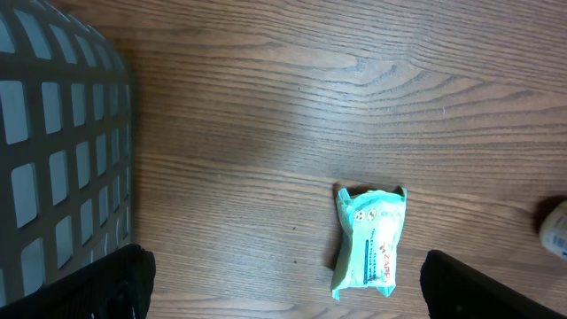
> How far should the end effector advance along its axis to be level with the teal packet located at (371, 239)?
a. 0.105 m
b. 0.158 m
b
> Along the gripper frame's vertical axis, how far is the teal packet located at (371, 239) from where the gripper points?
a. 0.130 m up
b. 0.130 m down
b
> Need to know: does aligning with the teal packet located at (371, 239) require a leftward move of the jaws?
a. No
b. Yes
a
